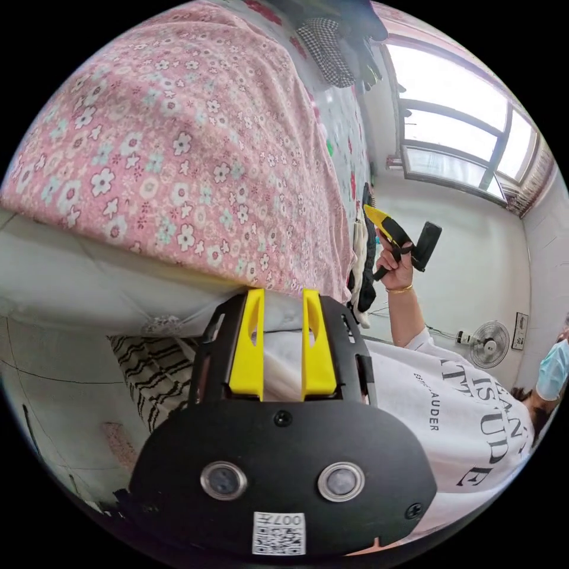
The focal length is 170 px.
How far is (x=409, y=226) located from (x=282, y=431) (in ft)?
7.51

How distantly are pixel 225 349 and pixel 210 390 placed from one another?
2.2 centimetres

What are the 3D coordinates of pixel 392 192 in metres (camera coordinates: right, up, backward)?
(1.382, 1.264, -1.709)

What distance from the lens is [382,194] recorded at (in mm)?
1777

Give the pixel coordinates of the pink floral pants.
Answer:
[178,136]

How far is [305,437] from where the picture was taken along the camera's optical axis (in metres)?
0.04

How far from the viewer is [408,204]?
1.60 m

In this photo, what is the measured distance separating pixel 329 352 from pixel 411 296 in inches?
14.89

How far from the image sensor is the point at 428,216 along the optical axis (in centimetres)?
147.1

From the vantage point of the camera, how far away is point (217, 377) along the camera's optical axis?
0.206ft

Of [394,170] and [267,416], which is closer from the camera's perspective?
[267,416]

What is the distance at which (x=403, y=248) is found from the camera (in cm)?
27.9

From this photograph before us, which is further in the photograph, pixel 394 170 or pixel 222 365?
pixel 394 170

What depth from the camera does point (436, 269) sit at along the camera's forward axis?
139.4 cm

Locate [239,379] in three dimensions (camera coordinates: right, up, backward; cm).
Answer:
(-2.0, -3.8, -6.4)

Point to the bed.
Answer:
(89, 278)

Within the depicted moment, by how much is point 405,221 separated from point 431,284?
2.656ft

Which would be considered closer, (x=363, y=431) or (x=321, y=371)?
(x=363, y=431)

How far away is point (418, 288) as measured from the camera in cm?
148.6
